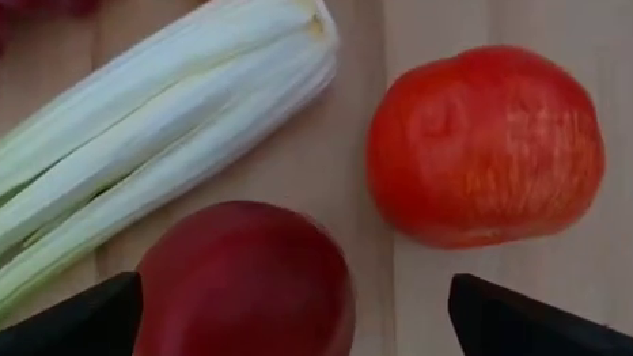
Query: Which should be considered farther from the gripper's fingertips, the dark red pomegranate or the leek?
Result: leek
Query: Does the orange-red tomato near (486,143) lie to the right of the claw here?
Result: Yes
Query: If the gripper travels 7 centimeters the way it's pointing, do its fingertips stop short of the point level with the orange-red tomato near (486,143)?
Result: No
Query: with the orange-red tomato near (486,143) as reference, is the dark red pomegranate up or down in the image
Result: down
